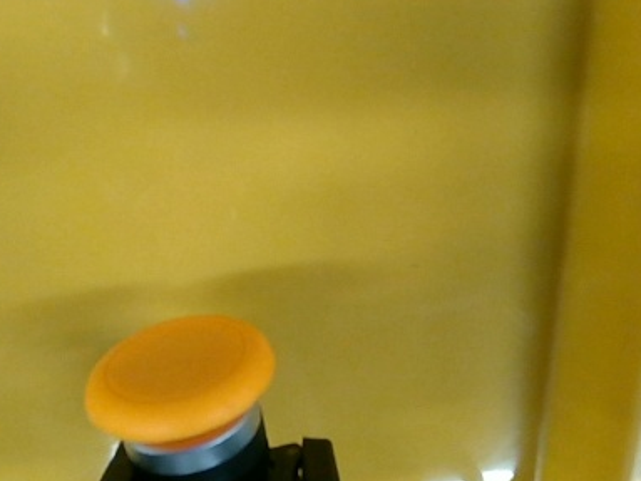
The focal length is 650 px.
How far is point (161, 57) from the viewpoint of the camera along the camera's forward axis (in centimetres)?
15.4

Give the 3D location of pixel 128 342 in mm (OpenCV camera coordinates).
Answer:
(-46, 24, 150)

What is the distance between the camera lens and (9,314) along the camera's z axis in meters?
0.174

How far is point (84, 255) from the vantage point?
0.559 ft

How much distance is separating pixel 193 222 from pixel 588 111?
108 millimetres

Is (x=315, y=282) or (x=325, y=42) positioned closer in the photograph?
(x=325, y=42)

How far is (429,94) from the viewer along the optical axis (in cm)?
16.9

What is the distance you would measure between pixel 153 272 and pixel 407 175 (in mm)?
74

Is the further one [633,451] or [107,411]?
[633,451]

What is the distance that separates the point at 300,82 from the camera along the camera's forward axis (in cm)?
16.2

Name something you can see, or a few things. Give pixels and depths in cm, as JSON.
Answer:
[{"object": "yellow button", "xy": [181, 381], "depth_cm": 13.4}]

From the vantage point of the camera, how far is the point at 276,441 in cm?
20.8

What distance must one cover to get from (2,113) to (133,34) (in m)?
0.038

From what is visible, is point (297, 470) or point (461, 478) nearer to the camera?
point (297, 470)

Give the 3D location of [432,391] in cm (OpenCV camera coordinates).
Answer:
(3.5, 4.8, 20.9)

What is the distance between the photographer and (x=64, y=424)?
192 mm

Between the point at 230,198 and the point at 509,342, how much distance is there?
0.100 meters

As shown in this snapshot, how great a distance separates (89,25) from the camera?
5.81 inches
